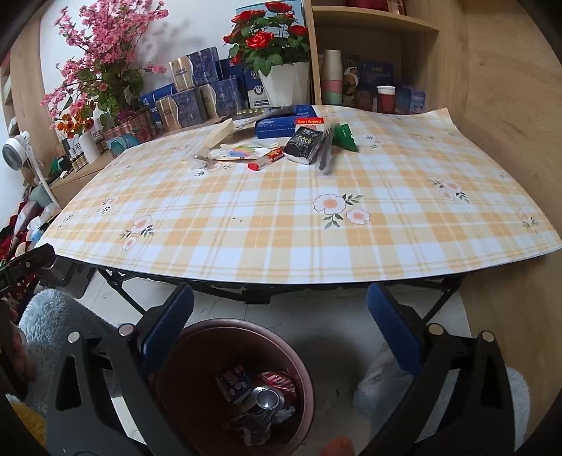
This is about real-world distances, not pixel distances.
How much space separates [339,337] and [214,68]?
3.510 feet

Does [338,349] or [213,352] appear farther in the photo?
[338,349]

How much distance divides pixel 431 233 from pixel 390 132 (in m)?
0.330

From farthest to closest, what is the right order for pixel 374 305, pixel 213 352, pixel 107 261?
pixel 213 352 → pixel 107 261 → pixel 374 305

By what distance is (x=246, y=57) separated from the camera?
513mm

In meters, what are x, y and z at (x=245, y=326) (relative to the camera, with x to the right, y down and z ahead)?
(-0.056, 0.159, 0.308)

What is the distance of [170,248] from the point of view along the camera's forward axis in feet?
0.755

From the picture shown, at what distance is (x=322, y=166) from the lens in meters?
0.296

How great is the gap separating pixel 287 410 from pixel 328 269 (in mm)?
340

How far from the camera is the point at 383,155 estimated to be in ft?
1.112

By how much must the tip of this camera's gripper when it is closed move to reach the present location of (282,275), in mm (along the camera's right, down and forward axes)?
(0, 8, 60)

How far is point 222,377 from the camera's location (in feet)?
1.274

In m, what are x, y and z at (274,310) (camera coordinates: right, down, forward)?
(-0.023, 0.280, 0.671)

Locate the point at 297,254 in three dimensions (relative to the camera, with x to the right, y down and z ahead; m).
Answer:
(0.015, 0.028, 0.205)

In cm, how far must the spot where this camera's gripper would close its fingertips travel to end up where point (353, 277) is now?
7.9

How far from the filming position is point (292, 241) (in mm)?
218

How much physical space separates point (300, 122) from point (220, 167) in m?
0.179

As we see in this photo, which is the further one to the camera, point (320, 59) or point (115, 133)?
point (115, 133)

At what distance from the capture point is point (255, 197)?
0.931 feet

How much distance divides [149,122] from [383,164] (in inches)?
38.46

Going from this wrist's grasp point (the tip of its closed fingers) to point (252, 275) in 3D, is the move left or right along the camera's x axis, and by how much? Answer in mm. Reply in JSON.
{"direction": "left", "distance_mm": 28}

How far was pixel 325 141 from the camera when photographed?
1.078 ft

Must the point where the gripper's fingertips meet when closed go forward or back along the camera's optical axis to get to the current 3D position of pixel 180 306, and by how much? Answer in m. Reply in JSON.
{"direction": "back", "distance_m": 0.041}

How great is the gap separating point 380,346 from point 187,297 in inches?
25.06

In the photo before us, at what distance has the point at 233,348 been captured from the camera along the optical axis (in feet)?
1.204

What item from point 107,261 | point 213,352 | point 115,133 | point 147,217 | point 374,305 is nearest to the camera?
point 374,305

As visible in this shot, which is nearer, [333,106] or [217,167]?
[217,167]
